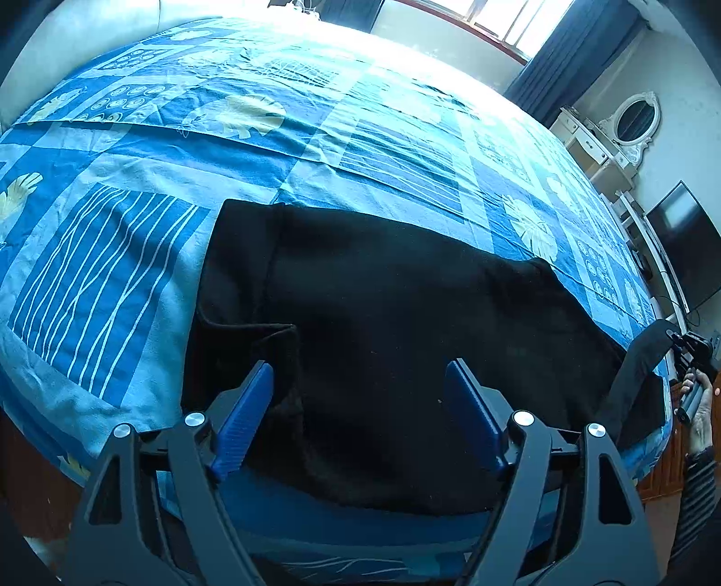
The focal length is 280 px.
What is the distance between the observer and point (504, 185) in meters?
0.387

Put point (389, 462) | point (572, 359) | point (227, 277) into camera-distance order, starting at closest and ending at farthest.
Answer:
1. point (389, 462)
2. point (227, 277)
3. point (572, 359)

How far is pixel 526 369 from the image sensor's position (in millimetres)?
188

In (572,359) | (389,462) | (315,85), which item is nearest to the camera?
(389,462)

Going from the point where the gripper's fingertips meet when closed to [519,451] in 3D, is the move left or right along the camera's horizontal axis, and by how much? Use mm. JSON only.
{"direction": "right", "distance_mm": 43}

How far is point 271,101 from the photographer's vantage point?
0.299 metres

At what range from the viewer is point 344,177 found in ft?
0.828

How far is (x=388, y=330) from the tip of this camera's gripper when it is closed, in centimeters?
3.2

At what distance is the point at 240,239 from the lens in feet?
0.516

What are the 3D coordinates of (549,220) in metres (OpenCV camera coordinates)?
(0.334, -0.126, 0.398)

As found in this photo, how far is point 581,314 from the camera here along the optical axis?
0.259m

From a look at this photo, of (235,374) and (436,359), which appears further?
(436,359)

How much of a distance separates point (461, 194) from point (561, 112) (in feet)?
10.447

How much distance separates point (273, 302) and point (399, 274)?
0.261ft

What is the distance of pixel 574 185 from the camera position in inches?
26.82

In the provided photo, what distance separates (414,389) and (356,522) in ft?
0.285

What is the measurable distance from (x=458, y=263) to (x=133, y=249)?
24.2 centimetres

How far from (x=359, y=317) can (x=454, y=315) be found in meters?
0.068

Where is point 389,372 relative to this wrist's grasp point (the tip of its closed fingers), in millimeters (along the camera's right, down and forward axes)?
(16, 8, 13)

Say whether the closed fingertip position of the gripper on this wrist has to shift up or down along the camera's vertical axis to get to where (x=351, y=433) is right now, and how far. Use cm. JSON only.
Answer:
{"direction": "down", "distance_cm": 3.6}

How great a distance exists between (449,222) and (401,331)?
0.163 m

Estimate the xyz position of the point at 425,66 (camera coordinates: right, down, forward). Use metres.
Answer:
(0.246, -0.844, 0.769)

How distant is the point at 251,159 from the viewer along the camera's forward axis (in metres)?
0.230

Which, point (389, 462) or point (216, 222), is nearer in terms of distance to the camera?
point (389, 462)

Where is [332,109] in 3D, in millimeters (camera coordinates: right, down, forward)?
(-38, -255, 328)

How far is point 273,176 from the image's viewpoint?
0.226 meters

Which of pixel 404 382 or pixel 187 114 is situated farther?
pixel 187 114
